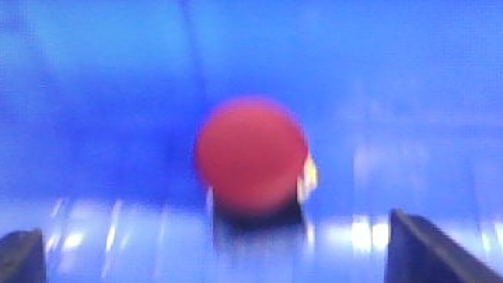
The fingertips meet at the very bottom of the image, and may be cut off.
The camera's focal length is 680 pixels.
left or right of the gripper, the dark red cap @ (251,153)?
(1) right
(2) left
(1)
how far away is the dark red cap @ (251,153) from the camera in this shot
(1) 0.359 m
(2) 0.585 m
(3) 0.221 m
(3)
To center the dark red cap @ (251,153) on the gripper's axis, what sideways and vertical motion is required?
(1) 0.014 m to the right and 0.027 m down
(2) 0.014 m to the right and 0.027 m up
(1)
